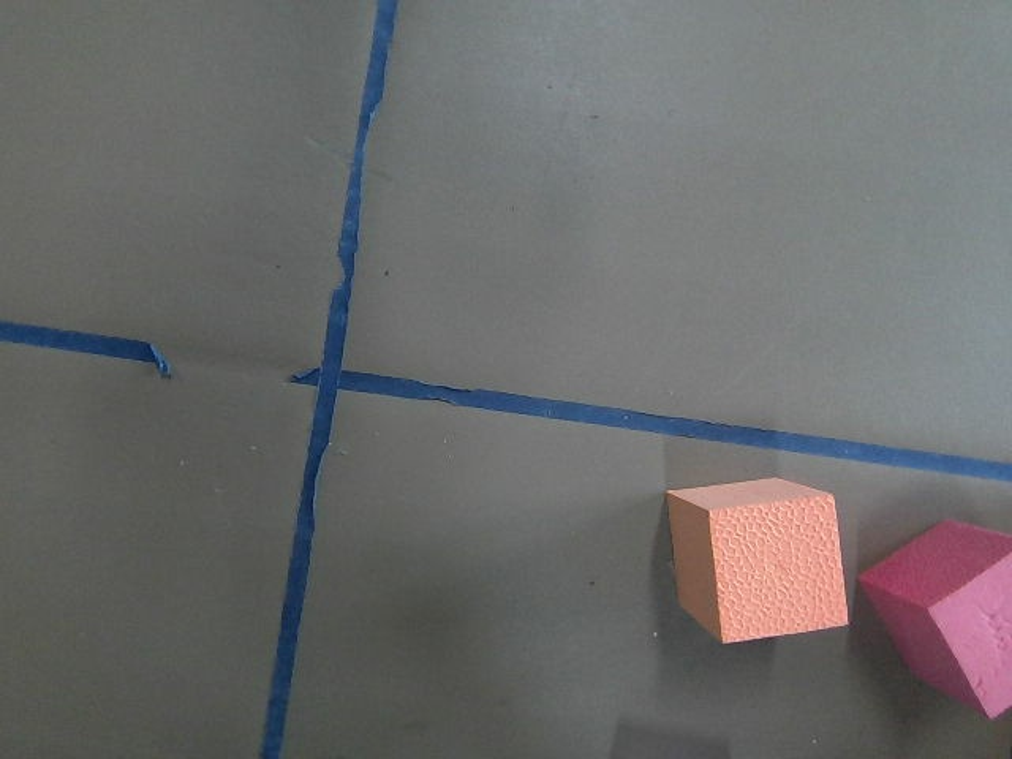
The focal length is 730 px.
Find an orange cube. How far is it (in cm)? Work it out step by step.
Pixel: (756, 557)
Edges: (673, 569), (840, 550)
Size in pixels = sqrt((840 - 673)^2 + (569 - 550)^2) = 168 px
True size: about 8.1 cm
Distance from the camera = focal length * true size / size in pixels = 730 * 8.1 / 168 = 35.2 cm
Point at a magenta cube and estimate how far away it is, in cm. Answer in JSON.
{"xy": [949, 609], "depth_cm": 33.6}
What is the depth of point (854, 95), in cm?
39.5
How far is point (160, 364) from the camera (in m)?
0.364
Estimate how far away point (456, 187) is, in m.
0.377
